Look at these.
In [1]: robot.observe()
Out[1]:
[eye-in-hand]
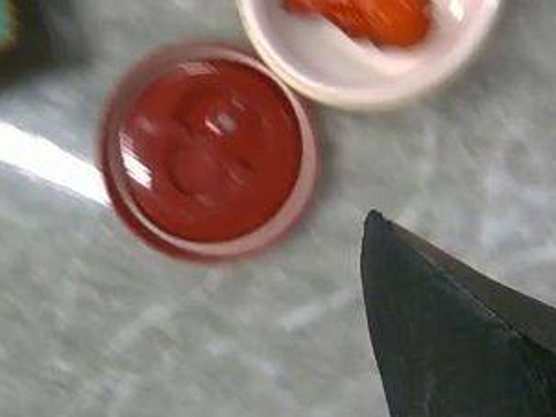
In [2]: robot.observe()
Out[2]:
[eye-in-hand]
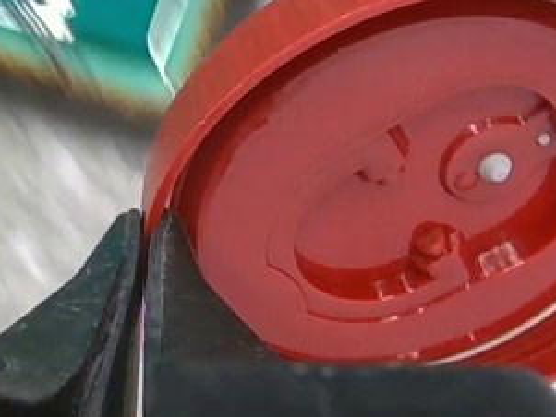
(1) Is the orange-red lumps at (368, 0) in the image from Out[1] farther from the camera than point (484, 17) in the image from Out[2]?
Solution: yes
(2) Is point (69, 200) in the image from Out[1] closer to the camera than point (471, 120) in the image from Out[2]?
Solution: no
